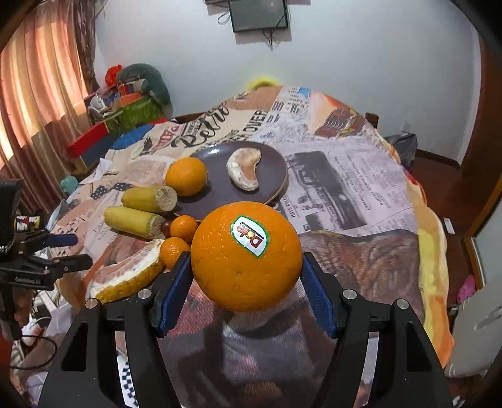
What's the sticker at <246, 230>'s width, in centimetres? Something like 1.4 cm.
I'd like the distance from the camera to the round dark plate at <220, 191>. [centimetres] 28.4 cm or so.
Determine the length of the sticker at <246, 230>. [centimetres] I make the sticker at <246, 230> about 2.0 cm.
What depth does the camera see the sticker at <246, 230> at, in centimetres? Somewhere near 9.1 cm.
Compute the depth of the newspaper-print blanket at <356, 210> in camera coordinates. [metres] That's 0.236 m.
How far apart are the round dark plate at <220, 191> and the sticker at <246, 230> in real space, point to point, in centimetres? Approximately 20.0 cm.
